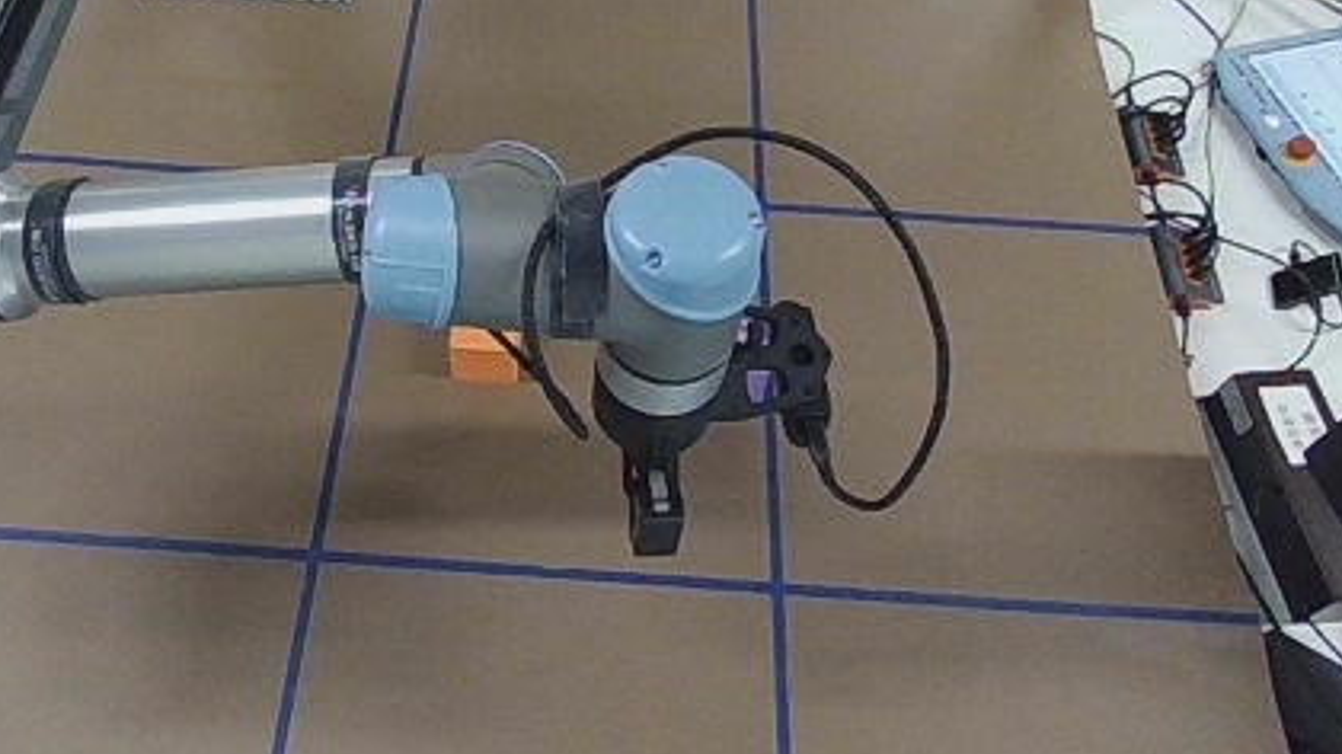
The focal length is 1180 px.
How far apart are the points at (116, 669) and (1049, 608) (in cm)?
77.7
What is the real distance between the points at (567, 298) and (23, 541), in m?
0.696
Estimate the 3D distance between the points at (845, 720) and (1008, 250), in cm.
50.7
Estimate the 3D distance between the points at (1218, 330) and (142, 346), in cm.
112.1
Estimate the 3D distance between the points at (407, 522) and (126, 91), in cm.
61.0
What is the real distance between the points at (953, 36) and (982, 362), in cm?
43.4
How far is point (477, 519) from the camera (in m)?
1.040
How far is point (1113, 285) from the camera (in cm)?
118.0
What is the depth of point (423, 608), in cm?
99.4
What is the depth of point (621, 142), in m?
1.287
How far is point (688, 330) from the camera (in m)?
0.571
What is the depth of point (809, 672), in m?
0.961
